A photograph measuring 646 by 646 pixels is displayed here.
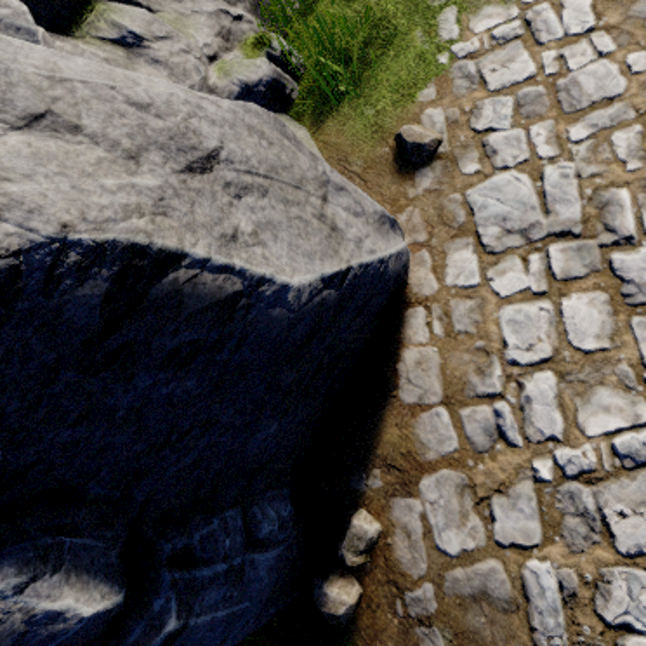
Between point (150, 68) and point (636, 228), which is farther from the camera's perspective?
point (150, 68)

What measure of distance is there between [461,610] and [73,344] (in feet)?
8.34

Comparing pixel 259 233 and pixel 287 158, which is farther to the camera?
pixel 287 158

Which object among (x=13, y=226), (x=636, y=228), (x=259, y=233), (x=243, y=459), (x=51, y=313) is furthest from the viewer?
(x=636, y=228)

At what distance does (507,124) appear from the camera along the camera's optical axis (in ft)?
11.4

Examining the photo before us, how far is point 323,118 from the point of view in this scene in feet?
13.2

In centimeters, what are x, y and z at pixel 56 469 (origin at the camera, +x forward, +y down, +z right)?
(197, 46, -86)

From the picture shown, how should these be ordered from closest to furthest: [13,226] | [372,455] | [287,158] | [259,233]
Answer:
[13,226]
[259,233]
[287,158]
[372,455]

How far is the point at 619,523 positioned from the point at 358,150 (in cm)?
274

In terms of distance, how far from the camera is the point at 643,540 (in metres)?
2.79

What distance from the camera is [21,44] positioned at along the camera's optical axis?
174 cm

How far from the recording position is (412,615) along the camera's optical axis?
3306mm

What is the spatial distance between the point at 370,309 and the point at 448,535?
4.40 feet

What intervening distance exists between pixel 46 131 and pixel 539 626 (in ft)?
10.3

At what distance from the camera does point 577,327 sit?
306 centimetres

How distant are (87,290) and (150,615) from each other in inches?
56.6

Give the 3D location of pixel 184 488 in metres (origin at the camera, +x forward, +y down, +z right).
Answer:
(2.57, 0.69, -0.58)

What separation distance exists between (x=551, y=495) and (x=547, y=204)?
5.43 feet

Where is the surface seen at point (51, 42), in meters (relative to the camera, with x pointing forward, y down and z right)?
(3.11, -1.62, -1.55)

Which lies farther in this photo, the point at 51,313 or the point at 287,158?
the point at 287,158

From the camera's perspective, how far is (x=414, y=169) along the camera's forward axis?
366 cm

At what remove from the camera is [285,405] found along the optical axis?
2750mm

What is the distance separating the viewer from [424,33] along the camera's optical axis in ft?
12.9
